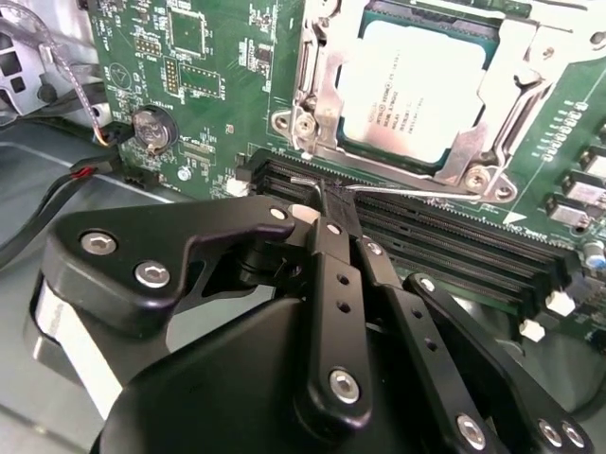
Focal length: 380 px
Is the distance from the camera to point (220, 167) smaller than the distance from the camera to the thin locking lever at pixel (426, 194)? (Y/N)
N
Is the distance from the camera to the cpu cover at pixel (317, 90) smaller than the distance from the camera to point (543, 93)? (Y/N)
N
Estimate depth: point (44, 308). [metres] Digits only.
0.075
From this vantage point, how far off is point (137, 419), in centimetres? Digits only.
5.2
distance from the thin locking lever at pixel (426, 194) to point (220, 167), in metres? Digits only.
0.101
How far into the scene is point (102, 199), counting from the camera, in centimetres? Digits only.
20.8
